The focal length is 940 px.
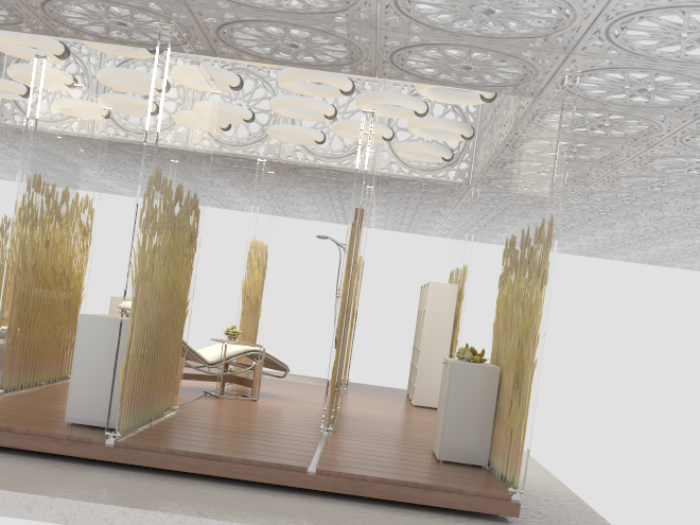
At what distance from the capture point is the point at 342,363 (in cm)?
790

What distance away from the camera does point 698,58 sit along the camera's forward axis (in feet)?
19.2

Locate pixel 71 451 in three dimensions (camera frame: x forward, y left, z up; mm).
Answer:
(5654, 1692, -1147)

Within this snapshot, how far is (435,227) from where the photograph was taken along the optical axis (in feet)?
57.8

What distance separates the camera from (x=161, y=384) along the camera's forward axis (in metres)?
6.78

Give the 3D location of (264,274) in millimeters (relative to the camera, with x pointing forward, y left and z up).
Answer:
(12215, 1108, -155)

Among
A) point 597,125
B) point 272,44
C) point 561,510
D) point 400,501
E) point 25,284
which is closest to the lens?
point 400,501

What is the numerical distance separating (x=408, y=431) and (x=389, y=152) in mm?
4860

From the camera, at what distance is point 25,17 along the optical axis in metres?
6.97

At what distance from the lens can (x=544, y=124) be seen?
6309 mm

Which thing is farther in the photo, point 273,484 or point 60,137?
point 60,137

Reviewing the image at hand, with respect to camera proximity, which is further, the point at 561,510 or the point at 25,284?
the point at 25,284

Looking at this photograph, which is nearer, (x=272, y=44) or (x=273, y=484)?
(x=273, y=484)

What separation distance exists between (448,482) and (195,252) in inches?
112

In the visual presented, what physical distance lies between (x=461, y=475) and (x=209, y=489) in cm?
172

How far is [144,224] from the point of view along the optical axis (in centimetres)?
581

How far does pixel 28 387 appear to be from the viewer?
25.0ft

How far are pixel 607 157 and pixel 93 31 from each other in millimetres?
4893

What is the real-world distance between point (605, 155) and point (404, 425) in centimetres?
321

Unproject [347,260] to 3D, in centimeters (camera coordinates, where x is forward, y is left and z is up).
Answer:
(795, 2, 2)

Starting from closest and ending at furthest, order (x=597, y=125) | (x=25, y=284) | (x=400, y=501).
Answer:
(x=400, y=501)
(x=25, y=284)
(x=597, y=125)

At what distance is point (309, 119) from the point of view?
10.3 meters

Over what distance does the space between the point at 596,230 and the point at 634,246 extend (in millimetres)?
1865
